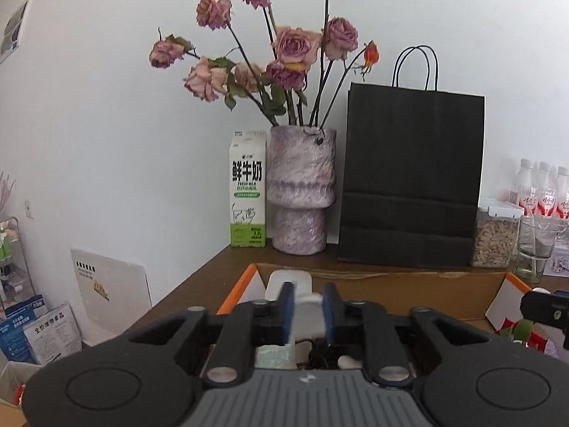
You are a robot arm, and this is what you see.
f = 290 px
Operator: Give your best guess for how wide the milk carton is. In mm, please.
Robot: 71 mm
Operator: Give your best guess for how wide the vase is. In mm, please.
Robot: 127 mm
Operator: Could you tell me how far apart the milk carton near (247, 167) and the vase near (301, 174) really are? In mm, please.
Robot: 119 mm
